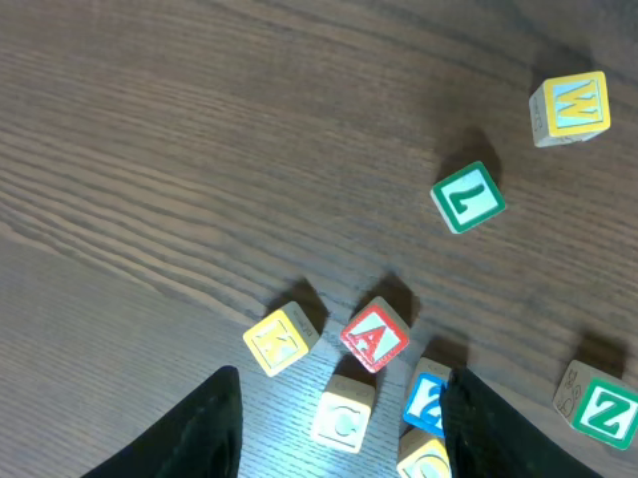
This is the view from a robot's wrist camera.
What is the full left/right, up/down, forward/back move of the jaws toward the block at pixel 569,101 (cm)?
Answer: 12.0 to the right, 3.9 up, 15.9 forward
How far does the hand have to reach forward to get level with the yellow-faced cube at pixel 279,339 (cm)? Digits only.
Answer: 12.8
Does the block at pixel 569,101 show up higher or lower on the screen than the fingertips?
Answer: higher
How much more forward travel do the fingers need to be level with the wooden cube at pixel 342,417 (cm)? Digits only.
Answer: 10.5
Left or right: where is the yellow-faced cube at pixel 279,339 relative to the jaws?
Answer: left
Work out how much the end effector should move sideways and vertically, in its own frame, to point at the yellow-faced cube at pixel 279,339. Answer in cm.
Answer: 3.3 to the left, 9.0 down
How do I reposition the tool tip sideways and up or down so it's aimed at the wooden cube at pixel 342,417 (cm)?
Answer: 0.3 to the right, 12.6 down
